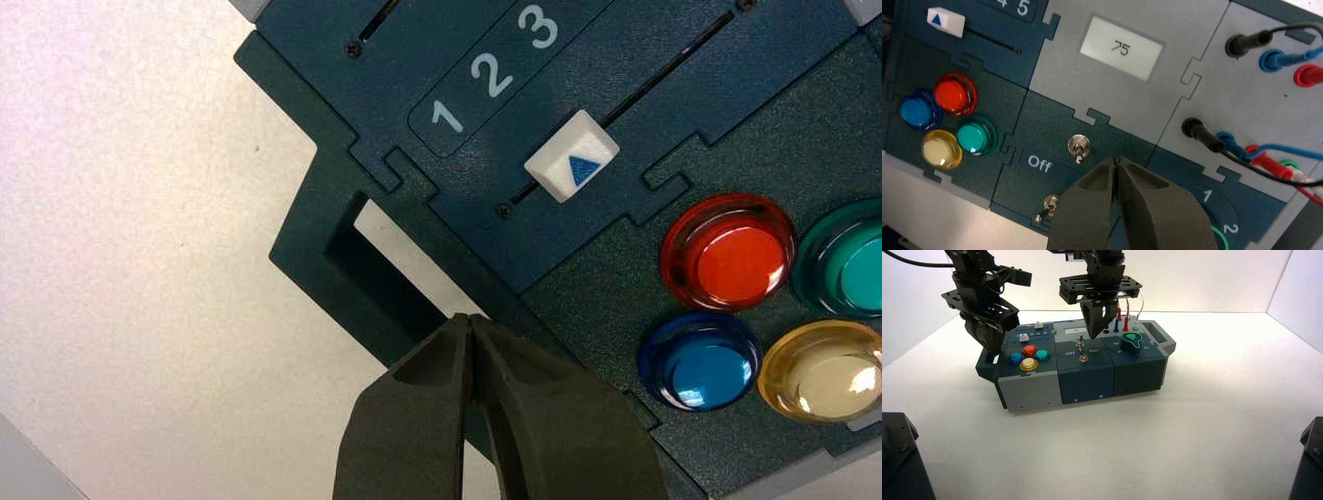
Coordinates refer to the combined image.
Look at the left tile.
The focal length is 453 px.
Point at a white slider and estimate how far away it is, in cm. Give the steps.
Position in the image: (573, 155)
Endpoints: (541, 185), (602, 129)
Apparent span = sqrt((602 - 541)**2 + (185 - 129)**2) = 83 px
Real span ~ 1.8 cm
Depth = focal length * real span / apparent span = 453 * 1.8 / 83 = 9.8 cm
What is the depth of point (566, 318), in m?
0.129
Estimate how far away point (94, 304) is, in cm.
25.4
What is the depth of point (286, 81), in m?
0.113
